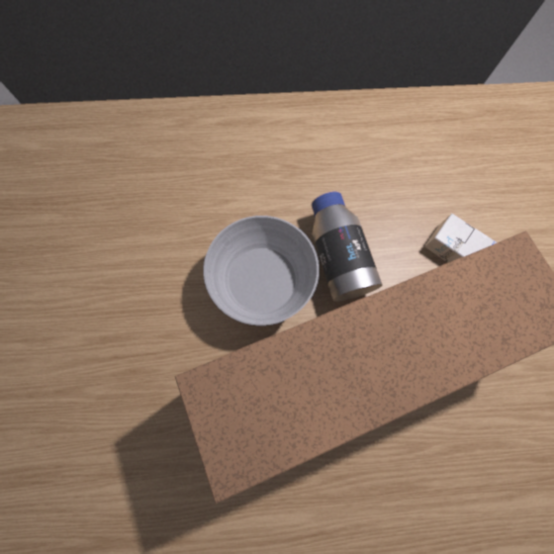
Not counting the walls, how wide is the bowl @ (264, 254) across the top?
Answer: Around 9 centimeters.
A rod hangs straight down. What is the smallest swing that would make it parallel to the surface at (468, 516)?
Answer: Around 90°.
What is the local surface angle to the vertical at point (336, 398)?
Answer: Around 90°.
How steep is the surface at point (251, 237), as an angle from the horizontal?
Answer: Around 62°.
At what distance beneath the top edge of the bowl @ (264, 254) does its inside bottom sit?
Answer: Around 3 centimeters.
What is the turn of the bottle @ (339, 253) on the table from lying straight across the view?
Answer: Around 75°.
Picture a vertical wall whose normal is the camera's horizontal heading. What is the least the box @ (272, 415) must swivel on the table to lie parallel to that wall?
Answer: Around 22°.
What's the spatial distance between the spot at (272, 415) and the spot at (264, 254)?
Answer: Around 16 centimeters.
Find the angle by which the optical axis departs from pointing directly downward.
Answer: Around 16°.
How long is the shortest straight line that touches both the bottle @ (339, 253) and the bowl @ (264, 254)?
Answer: Around 1 centimeter.
